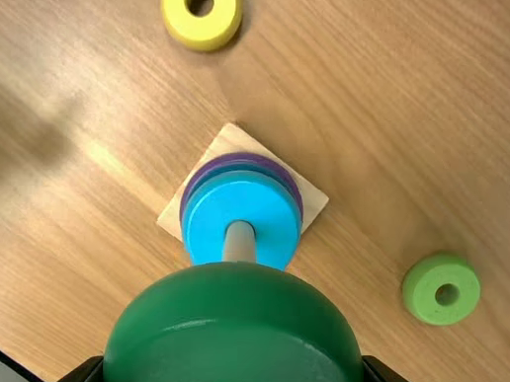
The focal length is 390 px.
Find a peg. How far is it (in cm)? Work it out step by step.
Position in the image: (239, 241)
Endpoints: (224, 240), (255, 242)
Apparent size = √((255 - 224)² + (242 - 240)²) = 31 px
True size ≈ 1.4 cm
Distance = focal length · true size / apparent size = 390 · 1.4 / 31 = 17.6 cm
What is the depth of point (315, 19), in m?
0.242
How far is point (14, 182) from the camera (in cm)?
27.2
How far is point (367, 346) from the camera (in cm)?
30.4
